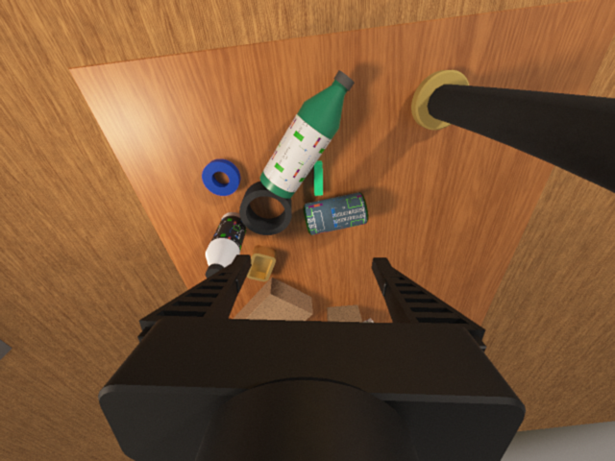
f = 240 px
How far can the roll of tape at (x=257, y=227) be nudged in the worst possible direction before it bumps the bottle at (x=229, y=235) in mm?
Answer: 12
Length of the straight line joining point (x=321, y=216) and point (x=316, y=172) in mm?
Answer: 85
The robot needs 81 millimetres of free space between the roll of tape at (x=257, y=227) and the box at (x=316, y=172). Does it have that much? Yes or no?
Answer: no
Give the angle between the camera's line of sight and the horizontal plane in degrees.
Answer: 57
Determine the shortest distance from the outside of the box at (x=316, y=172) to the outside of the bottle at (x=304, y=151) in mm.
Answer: 8
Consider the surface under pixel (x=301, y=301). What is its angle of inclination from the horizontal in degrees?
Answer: 90
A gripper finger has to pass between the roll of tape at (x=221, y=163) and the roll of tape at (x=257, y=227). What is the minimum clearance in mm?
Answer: 18
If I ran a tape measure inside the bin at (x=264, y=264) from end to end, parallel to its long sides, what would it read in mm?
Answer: 67
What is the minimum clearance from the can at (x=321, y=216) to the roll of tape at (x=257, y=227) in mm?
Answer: 23
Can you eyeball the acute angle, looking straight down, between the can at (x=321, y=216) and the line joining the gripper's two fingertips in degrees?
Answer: 12
